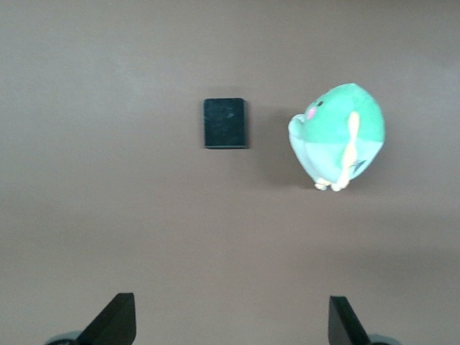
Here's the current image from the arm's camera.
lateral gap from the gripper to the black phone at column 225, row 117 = left: 40mm
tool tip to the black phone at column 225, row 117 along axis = 426mm
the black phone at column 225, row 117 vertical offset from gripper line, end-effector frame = up: 125mm
